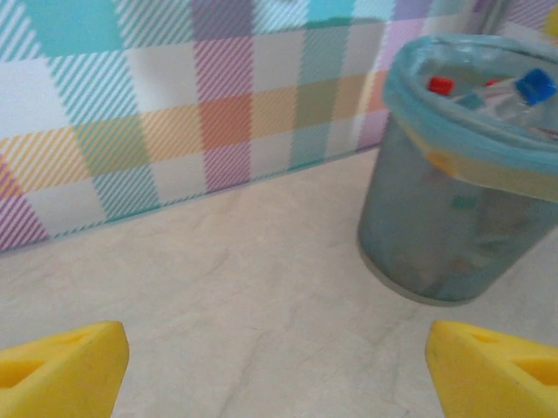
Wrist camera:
(1) Looking at this photo, what's the depth of the bin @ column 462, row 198 in mm? Just the number.
Solution: 354
(2) Looking at this photo, what's the depth of the blue cap in mm? Just the number.
Solution: 313
(3) how much to move the arm left or right and up or down so it lines up with the blue cap
Answer in mm.
Solution: right 242; up 38
(4) right shift needed to reach the bin? (Y/N)
Solution: Y.
